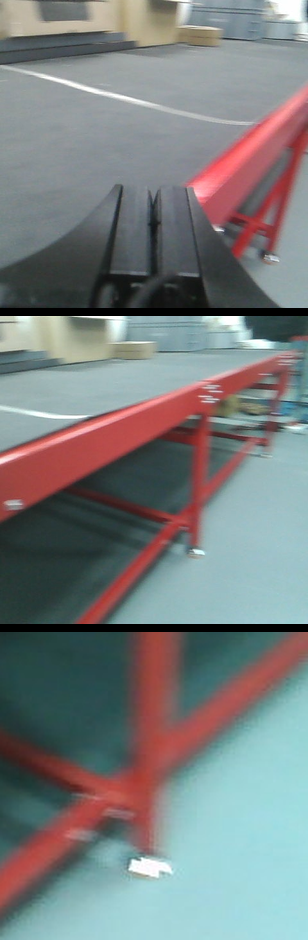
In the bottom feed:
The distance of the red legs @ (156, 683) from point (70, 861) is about 1.5 ft.
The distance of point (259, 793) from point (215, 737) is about 0.7 ft.
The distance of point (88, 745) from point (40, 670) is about 1.3 ft.
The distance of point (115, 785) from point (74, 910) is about 0.8 ft.
